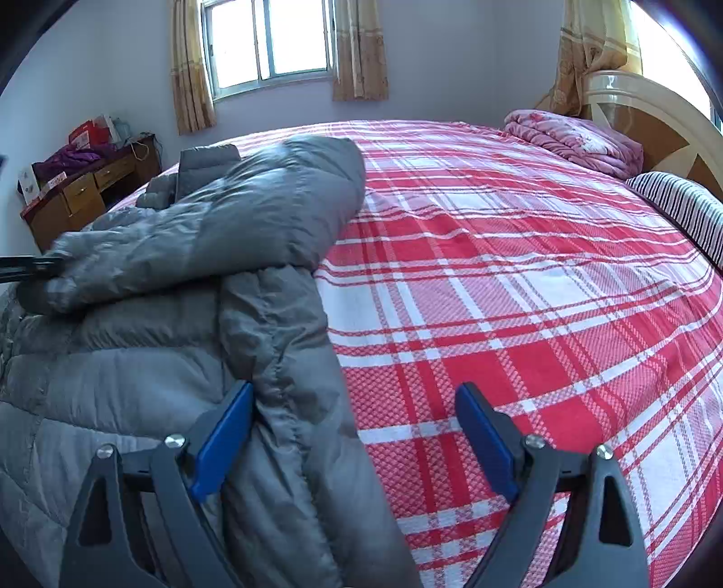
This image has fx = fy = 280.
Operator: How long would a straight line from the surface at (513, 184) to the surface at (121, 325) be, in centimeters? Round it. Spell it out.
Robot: forty-nine centimetres
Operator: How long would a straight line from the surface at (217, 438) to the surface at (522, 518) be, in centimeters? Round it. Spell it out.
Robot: nine centimetres
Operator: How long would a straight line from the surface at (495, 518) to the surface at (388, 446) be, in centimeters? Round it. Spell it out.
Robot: six centimetres
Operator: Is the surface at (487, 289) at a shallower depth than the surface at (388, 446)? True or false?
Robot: false
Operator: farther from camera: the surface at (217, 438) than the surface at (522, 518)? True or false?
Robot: true
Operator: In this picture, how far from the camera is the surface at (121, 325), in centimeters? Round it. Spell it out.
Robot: fourteen centimetres
